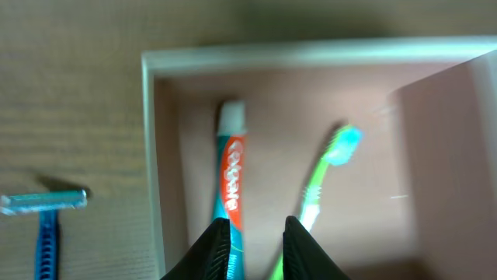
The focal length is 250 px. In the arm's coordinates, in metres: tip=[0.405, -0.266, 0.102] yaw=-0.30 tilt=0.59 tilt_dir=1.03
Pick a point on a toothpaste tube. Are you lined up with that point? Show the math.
Toothpaste tube: pixel (230, 129)
Where the gripper would land: (230, 201)
Offset right in the image ≈ -0.001 m
Offset up in the image ≈ 0.051 m
Image right, in the arm's axes = (cos(yaw), sin(yaw)) = (cos(-0.30), sin(-0.30)) = (0.955, -0.296)
Image up, in the arm's axes = (-sin(yaw), cos(yaw)) = (0.296, 0.955)
Move = offset right × image right + offset up × image up = -0.001 × (0.955, -0.296) + 0.051 × (0.296, 0.955) = (0.014, 0.049) m
Goal = tip + move = (0.405, -0.266) + (0.014, 0.049) = (0.419, -0.217) m
Distance to move = √(0.014² + 0.049²) = 0.051 m
Lined up (within 0.02 m)? 0.051 ≥ 0.02, so no
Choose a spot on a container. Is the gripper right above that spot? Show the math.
Container: pixel (404, 228)
Where the gripper would land: (230, 201)
Offset right in the image ≈ 0.151 m
Offset up in the image ≈ -0.027 m
Image right, in the arm's axes = (cos(yaw), sin(yaw)) = (cos(-0.30), sin(-0.30)) = (0.955, -0.296)
Image up, in the arm's axes = (-sin(yaw), cos(yaw)) = (0.296, 0.955)
Move = offset right × image right + offset up × image up = 0.151 × (0.955, -0.296) + (-0.027) × (0.296, 0.955) = (0.136, -0.070) m
Goal = tip + move = (0.405, -0.266) + (0.136, -0.070) = (0.541, -0.336) m
Distance to move = √(0.136² + (-0.070)²) = 0.153 m
Lined up (within 0.02 m)? 0.153 ≥ 0.02, so no
